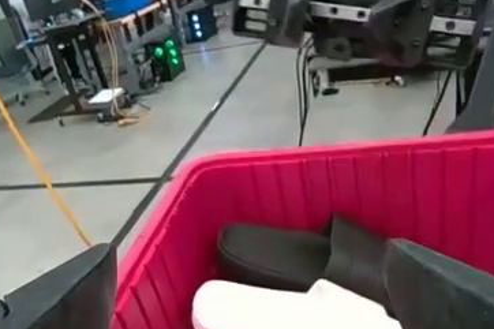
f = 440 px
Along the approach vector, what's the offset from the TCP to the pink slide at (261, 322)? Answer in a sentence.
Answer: For the fingertips to be even with the pink slide at (261, 322), the arm must advance 10.7 inches.
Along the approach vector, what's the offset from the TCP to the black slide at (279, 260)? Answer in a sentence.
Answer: For the fingertips to be even with the black slide at (279, 260), the arm must advance 14.3 inches.
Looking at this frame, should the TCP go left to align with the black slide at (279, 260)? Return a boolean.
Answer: False
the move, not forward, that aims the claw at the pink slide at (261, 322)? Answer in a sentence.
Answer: To line the gripper up with the pink slide at (261, 322), it should move 1.7 inches right and 9.2 inches down.
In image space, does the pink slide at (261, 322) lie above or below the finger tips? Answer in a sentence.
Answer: The pink slide at (261, 322) appears below the finger tips in the 2D image.
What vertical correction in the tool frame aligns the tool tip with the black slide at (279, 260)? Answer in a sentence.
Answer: In the wrist view, the vertical jog that puts the tool tip in line with the black slide at (279, 260) is 8.5 inches down.
